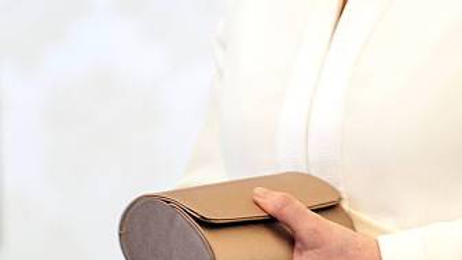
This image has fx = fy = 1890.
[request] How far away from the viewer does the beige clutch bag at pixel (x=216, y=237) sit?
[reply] Looks like 1.40 m.
